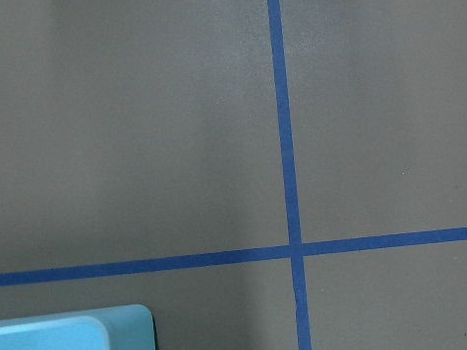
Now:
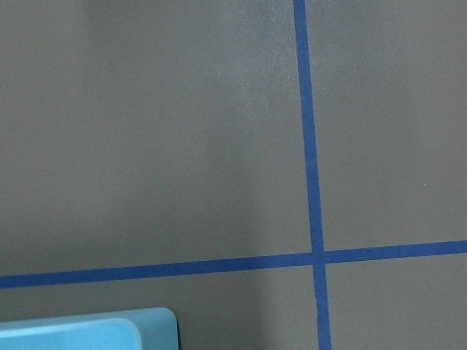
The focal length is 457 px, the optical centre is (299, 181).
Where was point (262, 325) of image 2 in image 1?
[240, 320]
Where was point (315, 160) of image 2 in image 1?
[291, 151]
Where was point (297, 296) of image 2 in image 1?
[275, 289]
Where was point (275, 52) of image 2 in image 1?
[249, 42]
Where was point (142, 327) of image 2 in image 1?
[112, 325]
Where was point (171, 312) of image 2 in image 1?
[147, 309]
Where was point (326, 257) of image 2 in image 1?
[304, 249]
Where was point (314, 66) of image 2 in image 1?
[288, 55]
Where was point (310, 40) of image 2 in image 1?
[284, 28]
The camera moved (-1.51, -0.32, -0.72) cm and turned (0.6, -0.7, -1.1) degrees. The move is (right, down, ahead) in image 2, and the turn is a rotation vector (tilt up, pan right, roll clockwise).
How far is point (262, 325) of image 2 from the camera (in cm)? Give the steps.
Same point in image 1: (240, 320)
Lens distortion: small
Corrected for the turn = (240, 320) rotated by (-0.6, 0.7, 1.1) degrees = (243, 324)
Shift in x = 243 - 262 = -19 px
Pixels from centre = 243 - 299 = -56 px
Depth = (focal length · move right - pixels from centre · move ahead) / shift = (457 · (-1.51) - (-56) · (-0.72)) / (-19) = (-690.07 - 40.32) / (-19) = -730.39 / (-19) = 38.4 cm
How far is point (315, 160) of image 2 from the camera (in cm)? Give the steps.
Same point in image 1: (291, 151)
Lens distortion: small
Corrected for the turn = (291, 151) rotated by (-0.6, 0.7, 1.1) degrees = (297, 156)
Shift in x = 297 - 315 = -18 px
Pixels from centre = 297 - 299 = -2 px
Depth = (focal length · move right - pixels from centre · move ahead) / shift = (457 · (-1.51) - (-2) · (-0.72)) / (-18) = (-690.07 - 1.44) / (-18) = -691.51 / (-18) = 38.4 cm
